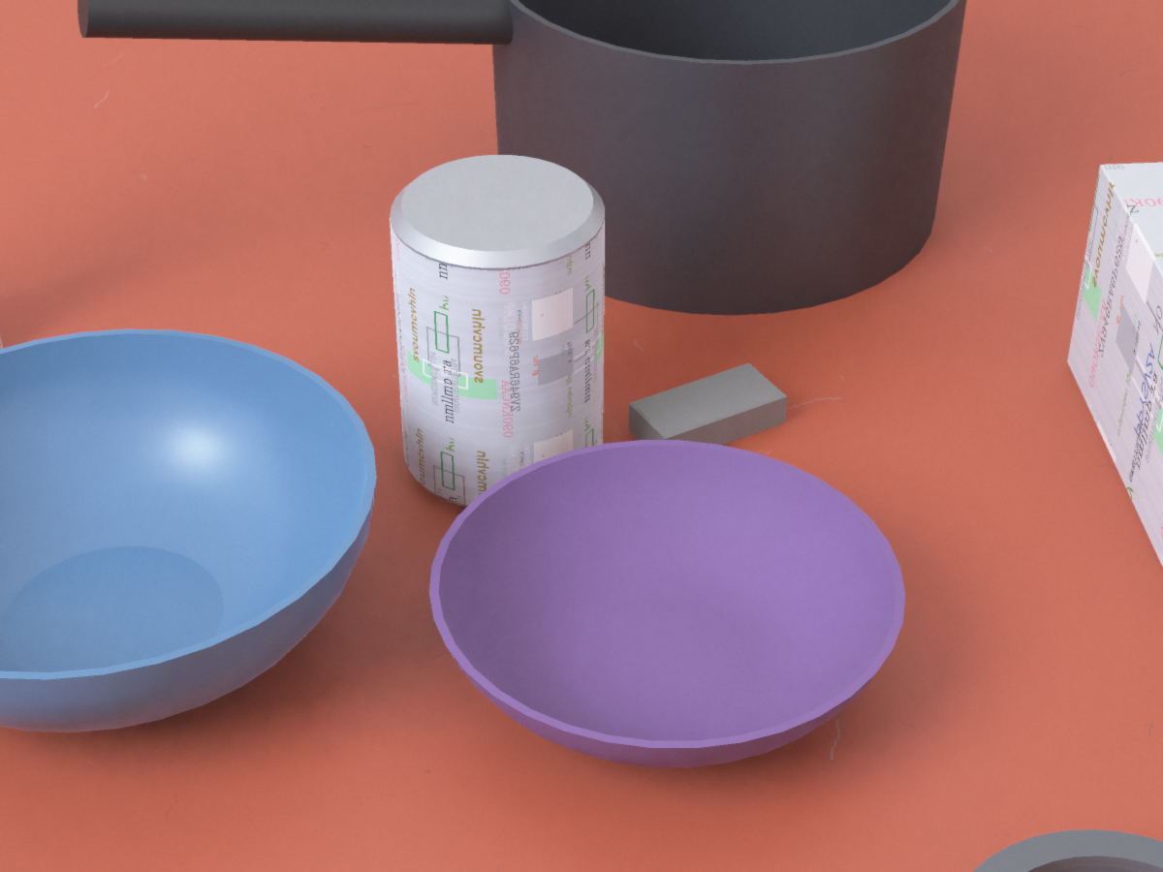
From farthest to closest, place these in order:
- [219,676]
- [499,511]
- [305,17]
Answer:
[305,17], [499,511], [219,676]

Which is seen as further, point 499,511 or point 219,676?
point 499,511

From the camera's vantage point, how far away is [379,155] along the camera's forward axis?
98.1 cm

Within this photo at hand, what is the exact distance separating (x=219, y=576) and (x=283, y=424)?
0.058 m

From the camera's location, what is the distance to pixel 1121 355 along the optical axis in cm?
77.7

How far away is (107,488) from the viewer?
29.86 inches

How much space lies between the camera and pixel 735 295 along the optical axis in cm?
86.7

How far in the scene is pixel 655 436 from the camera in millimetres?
788

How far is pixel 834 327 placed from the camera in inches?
34.10

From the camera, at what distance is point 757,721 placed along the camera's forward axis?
67.5 cm

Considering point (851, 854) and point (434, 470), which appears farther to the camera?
point (434, 470)

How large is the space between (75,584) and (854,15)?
0.458 metres

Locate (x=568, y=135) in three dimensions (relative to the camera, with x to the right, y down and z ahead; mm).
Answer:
(-5, -120, 850)

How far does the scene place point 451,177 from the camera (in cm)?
74.2

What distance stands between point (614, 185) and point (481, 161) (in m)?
0.109

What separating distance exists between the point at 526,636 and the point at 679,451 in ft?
0.285

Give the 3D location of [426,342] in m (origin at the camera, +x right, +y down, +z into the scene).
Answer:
(-0.053, -0.032, 0.730)
